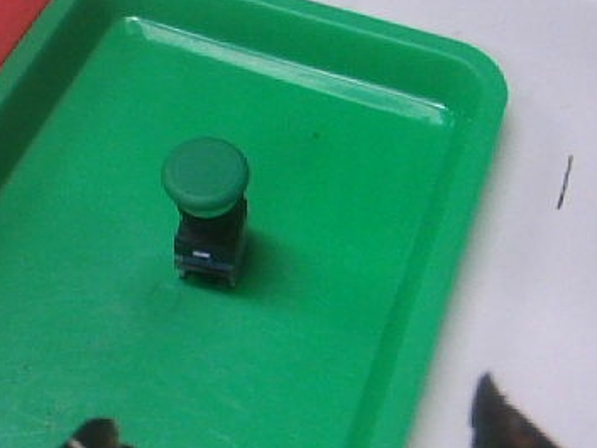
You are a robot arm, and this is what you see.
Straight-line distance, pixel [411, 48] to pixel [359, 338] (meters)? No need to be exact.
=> The 3D distance between pixel [411, 48] and pixel [359, 338] comes to 0.17 meters.
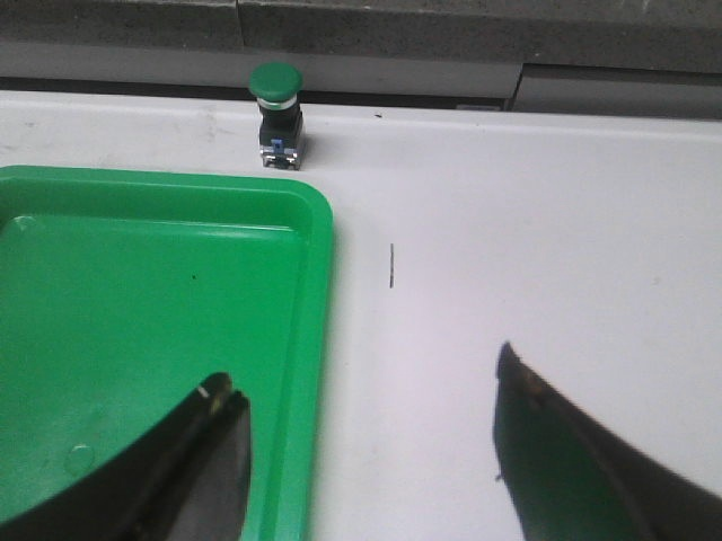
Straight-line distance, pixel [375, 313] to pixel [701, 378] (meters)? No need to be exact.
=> The 3D distance between pixel [375, 313] and pixel [701, 378] comes to 0.21 meters.
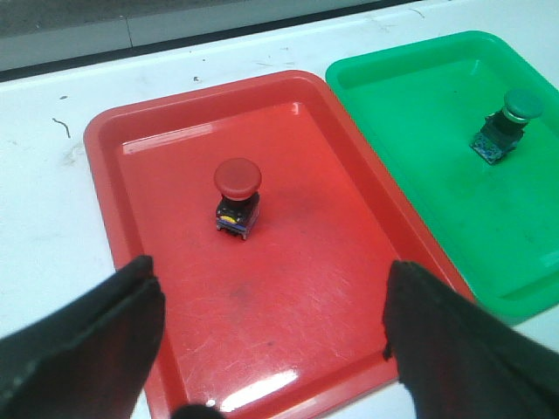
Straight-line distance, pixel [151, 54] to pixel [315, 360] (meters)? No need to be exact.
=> The 3D distance between pixel [151, 54] and pixel [315, 360] comes to 0.41 meters.
